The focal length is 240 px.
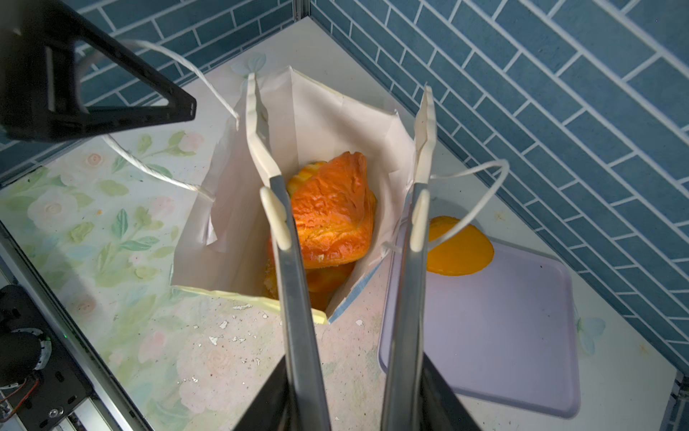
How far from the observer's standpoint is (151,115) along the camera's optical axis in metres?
0.162

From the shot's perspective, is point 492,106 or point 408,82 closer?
point 492,106

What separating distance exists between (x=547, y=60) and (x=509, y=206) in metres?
0.270

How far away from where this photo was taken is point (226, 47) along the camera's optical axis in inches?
22.91

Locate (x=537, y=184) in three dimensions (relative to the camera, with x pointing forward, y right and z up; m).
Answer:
(0.475, 0.365, 0.076)

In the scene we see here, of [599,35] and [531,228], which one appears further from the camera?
[531,228]

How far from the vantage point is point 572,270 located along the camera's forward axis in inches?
20.75

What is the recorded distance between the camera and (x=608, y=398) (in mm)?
461

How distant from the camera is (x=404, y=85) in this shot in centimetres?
56.0

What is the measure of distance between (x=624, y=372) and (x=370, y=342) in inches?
20.60

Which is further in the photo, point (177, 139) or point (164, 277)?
point (177, 139)

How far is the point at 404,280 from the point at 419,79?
55.7 centimetres

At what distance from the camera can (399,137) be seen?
221 mm

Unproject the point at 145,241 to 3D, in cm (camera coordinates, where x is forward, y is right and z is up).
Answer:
(41.5, -35.2, -2.5)

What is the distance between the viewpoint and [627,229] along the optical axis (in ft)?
1.350

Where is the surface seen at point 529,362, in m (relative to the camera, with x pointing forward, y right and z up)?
(0.454, 0.335, -0.239)

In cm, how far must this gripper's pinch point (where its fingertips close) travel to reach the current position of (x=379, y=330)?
36.0

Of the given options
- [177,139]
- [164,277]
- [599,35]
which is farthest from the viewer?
[177,139]

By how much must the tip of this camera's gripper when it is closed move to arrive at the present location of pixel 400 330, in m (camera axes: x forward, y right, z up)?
(-0.018, 0.017, 0.020)

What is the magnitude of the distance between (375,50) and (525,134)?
0.366 meters

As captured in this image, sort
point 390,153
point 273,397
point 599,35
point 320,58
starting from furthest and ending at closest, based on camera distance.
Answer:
point 320,58 > point 599,35 > point 390,153 > point 273,397

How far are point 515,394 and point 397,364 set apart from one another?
519 millimetres

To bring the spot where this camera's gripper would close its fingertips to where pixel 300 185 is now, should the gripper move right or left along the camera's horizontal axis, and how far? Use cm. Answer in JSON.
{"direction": "left", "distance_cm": 5.1}

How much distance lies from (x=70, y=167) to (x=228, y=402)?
0.472m

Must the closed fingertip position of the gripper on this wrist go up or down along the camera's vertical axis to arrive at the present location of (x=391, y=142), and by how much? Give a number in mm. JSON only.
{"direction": "up", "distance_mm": 124}

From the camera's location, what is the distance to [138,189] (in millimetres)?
438

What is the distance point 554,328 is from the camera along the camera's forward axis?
0.481 metres
